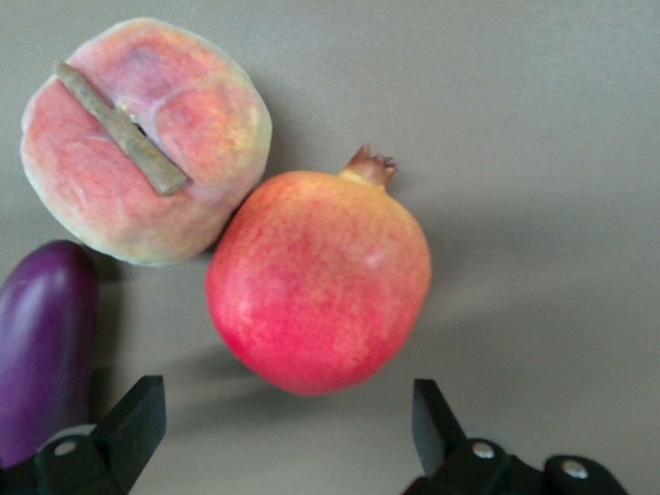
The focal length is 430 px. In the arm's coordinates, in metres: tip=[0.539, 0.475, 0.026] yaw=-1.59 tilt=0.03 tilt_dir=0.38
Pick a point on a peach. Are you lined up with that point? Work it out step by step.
Peach: pixel (200, 108)
Where the gripper would land: (297, 362)
Offset right in the picture: about -0.019 m
Offset up in the picture: about 0.096 m
Picture right, in the arm's axes = (cos(yaw), sin(yaw)) = (cos(-1.59), sin(-1.59)) = (-0.019, -1.000)
Picture up, in the arm's axes = (-sin(yaw), cos(yaw)) = (1.000, -0.019)
Move = offset right * picture right + offset up * picture up = -0.019 * (-0.019, -1.000) + 0.096 * (1.000, -0.019) = (0.096, 0.017) m
Goal = tip + move = (0.539, 0.475) + (0.096, 0.017) = (0.635, 0.492) m
Length of the move = sqrt(0.096^2 + 0.017^2) = 0.097 m
Lined up (within 0.02 m)? 0.097 >= 0.02, so no
